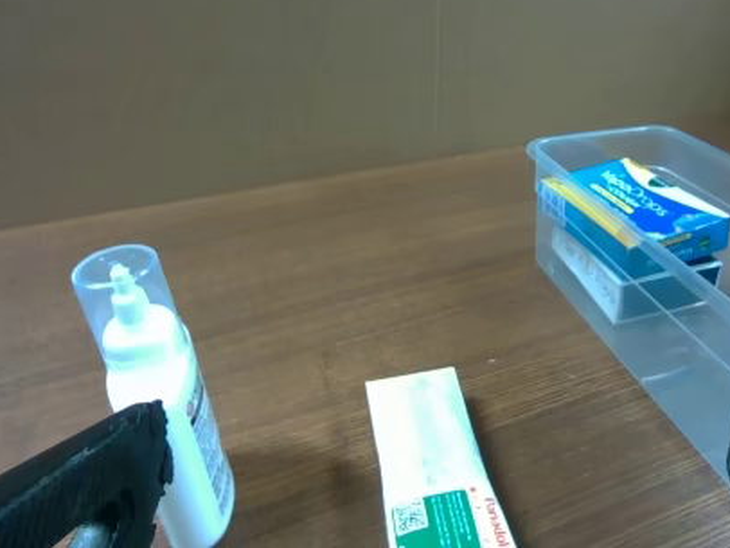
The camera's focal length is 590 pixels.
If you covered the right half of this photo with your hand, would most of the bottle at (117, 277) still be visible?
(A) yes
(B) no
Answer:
(A) yes
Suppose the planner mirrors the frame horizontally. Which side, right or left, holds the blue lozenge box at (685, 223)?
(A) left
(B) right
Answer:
(A) left
